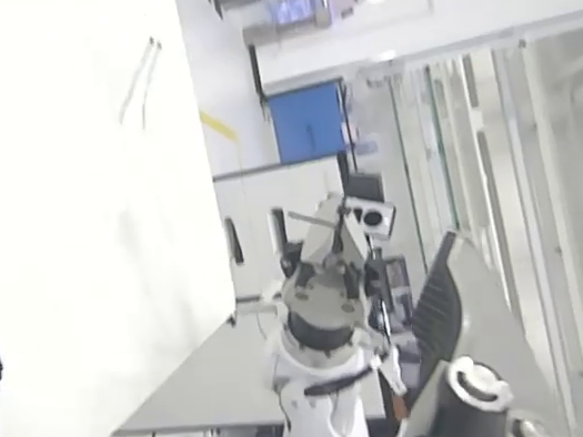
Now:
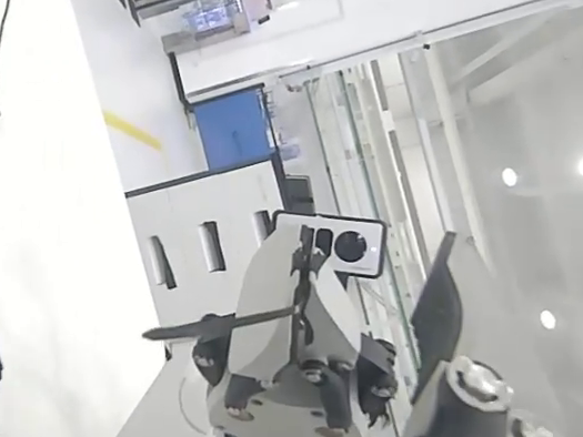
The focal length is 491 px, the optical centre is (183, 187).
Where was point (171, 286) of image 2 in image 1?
[239, 262]
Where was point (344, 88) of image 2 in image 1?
[430, 84]
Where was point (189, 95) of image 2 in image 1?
[265, 88]
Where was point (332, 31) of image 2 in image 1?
[419, 26]
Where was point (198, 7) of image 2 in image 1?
out of view
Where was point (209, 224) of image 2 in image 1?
[276, 211]
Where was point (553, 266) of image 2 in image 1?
out of view
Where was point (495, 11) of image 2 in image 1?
out of view
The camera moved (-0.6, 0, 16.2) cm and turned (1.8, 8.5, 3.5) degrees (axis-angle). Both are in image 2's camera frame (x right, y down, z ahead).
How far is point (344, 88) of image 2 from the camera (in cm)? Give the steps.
Same point in image 1: (430, 84)
Lens distortion: small
With the camera's turn undone = (430, 84) rotated by (-1.8, -8.5, -3.5) degrees = (338, 94)
Parallax in x = 338 − 344 = -6 px, too small to triangulate
Depth by eye ≈ 466.2 cm
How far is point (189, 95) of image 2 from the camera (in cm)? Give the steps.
Same point in image 1: (265, 88)
Lens distortion: small
With the camera's turn undone = (265, 88) rotated by (-1.8, -8.5, -3.5) degrees = (186, 103)
Parallax in y = 103 − 95 = 8 px, too small to triangulate
Depth by eye ≈ 367.4 cm
